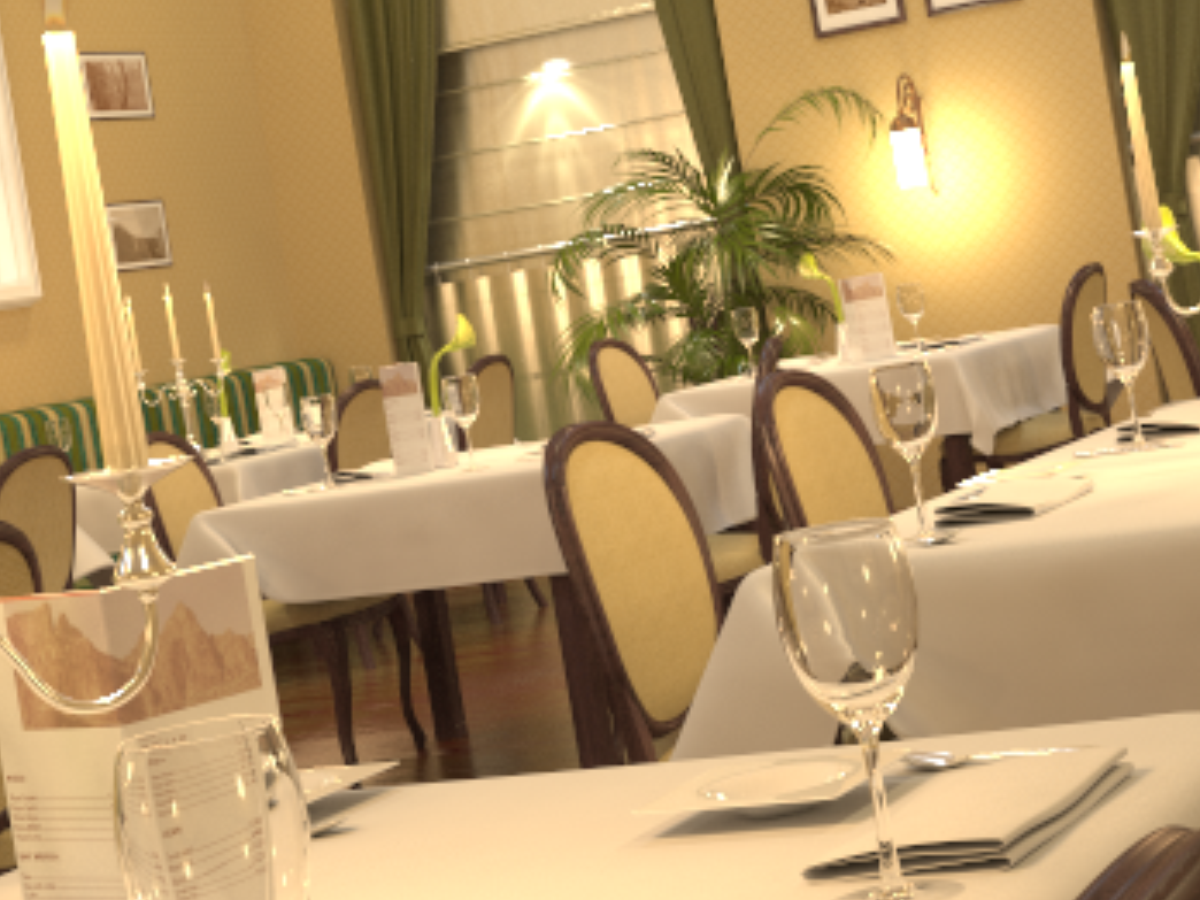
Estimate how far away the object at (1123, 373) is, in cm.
487.3
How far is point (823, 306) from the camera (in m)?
10.112
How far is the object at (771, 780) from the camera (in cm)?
221.9
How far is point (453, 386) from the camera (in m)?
7.662
